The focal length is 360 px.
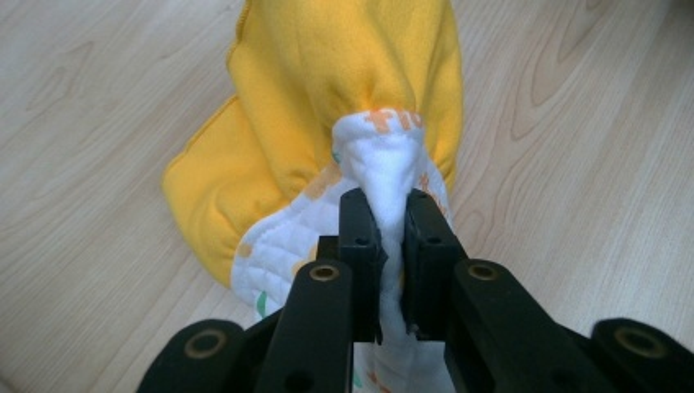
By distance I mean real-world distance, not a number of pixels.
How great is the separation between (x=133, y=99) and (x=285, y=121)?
0.154 meters

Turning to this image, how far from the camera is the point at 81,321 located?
19.3 centimetres

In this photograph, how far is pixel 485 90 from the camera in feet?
0.747

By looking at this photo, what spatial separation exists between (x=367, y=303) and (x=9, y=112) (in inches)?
10.96

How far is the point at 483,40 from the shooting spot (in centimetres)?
23.8

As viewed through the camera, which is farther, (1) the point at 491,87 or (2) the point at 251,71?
(1) the point at 491,87

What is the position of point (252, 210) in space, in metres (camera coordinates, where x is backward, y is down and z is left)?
(-0.154, 0.006, 0.041)

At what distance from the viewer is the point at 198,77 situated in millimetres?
232

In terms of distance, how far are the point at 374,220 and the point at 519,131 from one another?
0.169m

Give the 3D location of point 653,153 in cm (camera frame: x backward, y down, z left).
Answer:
(-21.6, -2.7, -18.8)

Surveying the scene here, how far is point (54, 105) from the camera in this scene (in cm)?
22.8

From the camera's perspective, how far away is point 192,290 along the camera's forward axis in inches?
7.75

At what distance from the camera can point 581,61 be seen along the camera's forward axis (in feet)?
0.764

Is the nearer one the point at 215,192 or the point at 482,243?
the point at 215,192

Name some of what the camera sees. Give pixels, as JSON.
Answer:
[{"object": "cloth", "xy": [328, 99]}]

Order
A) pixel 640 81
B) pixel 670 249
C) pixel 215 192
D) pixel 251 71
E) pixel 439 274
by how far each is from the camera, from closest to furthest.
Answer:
pixel 439 274 < pixel 251 71 < pixel 215 192 < pixel 670 249 < pixel 640 81

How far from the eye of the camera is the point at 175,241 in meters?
0.204

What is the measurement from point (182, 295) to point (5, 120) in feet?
0.548
